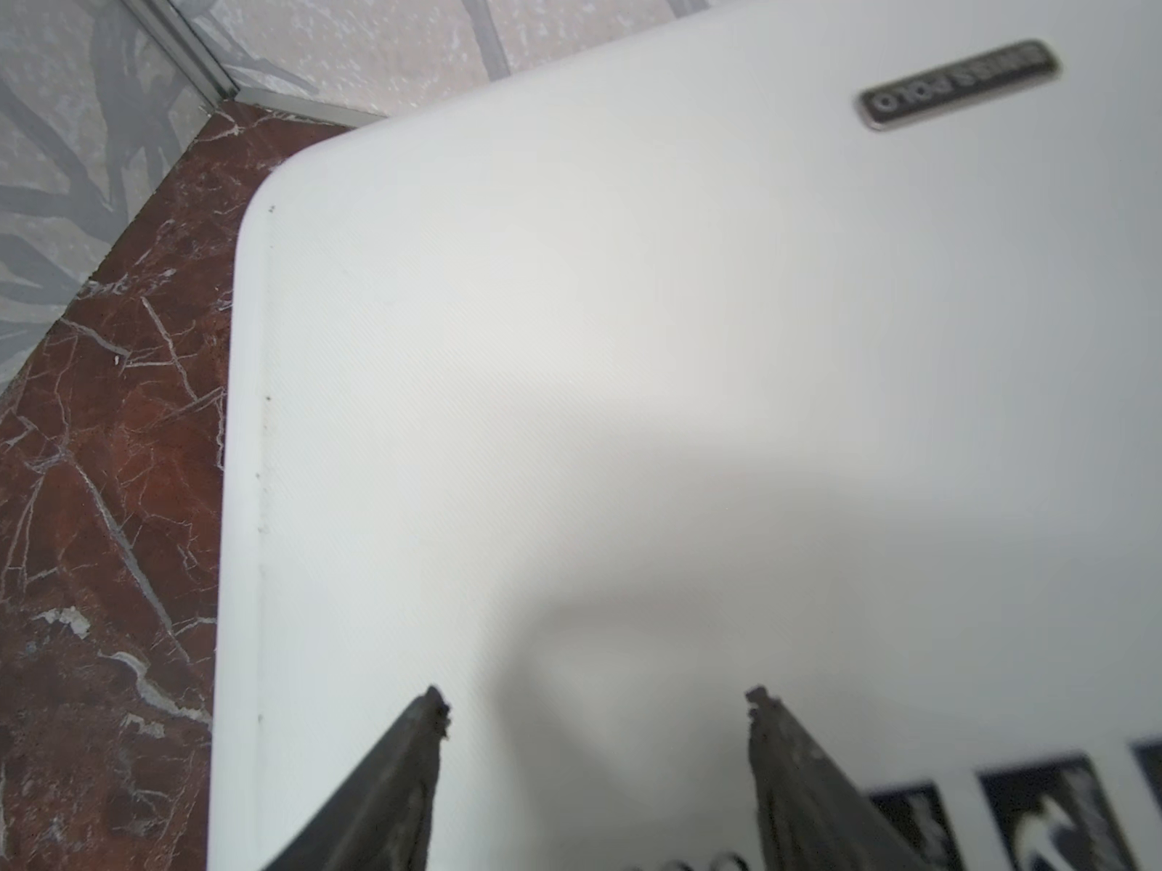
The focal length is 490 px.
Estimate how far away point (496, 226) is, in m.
0.151
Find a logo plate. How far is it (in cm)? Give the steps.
Location: (1020, 64)
Edge pixels: (859, 114), (1053, 55)
Size in pixels = √((1053 − 859)² + (114 − 55)²) = 203 px
Physical size ≈ 5.4 cm
Depth = focal length × physical size ÷ size in pixels = 490 × 5.4 ÷ 203 = 13.0 cm
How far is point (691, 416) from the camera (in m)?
0.123
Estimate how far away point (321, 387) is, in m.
0.144
